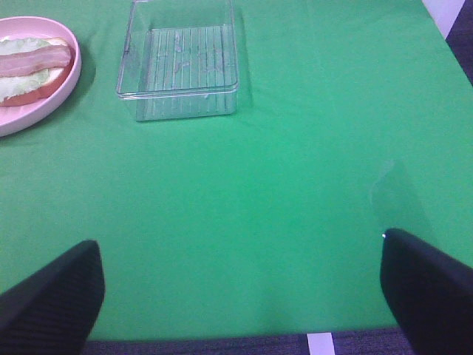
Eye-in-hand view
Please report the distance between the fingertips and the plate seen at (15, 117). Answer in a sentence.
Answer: Right now, the plate seen at (15, 117) is 0.381 m from the gripper tips.
